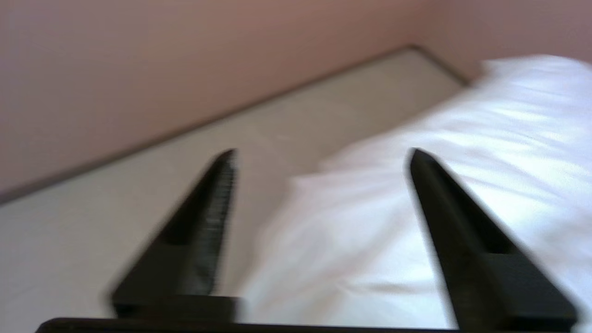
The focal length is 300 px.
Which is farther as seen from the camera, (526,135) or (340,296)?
(526,135)

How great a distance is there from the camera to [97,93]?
79.7 centimetres

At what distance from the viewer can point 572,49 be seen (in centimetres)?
181.7

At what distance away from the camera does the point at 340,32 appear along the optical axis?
144.1 cm

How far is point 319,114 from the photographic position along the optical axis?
4.869 feet

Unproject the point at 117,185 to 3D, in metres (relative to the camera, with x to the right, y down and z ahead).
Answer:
(-0.581, 0.047, 0.978)

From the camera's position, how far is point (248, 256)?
959 mm

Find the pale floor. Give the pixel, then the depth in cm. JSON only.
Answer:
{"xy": [138, 208], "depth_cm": 95.4}

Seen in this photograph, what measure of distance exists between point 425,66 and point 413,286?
84.38 inches

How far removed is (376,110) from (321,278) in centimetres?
137.4

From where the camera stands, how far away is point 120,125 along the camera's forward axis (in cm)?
92.5

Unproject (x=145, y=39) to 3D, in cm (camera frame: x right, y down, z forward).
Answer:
(-39.3, -34.5, 78.2)

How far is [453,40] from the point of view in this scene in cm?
221.9

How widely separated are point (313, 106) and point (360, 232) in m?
1.149

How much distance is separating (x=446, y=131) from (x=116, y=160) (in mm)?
1009

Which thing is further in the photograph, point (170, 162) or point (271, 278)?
point (170, 162)

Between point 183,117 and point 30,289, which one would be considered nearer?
point 30,289

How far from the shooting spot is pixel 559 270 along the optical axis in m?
0.351
